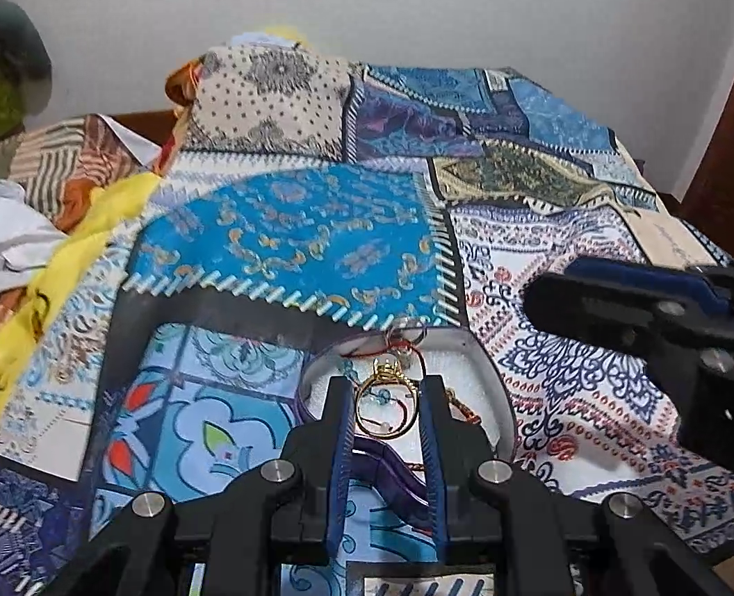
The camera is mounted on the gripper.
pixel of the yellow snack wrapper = yellow snack wrapper not visible
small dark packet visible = no
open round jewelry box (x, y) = (495,392)
